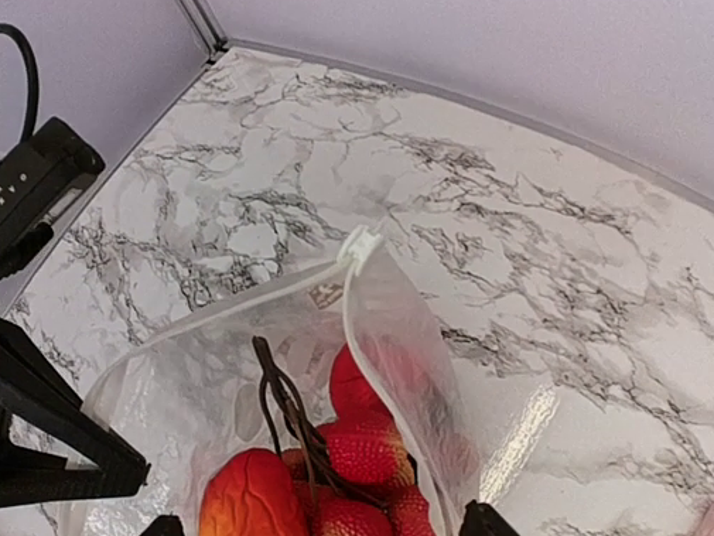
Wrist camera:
1. Work out how far the point at column 461, row 16 is from the camera's viewpoint.
A) 22.1 cm B) 43.2 cm C) 11.3 cm
B) 43.2 cm
2. Work out whether the point at column 37, row 289 or the point at column 570, row 219 is the more distant one.
A) the point at column 37, row 289 B) the point at column 570, row 219
A) the point at column 37, row 289
3. Give me the range from the camera to the point at column 569, row 287.
A) 38.5 cm B) 24.1 cm
A) 38.5 cm
4. Going by depth from the camera, is the point at column 355, row 535 the nearer one relative to the point at column 0, row 252?
A) Yes B) No
B) No
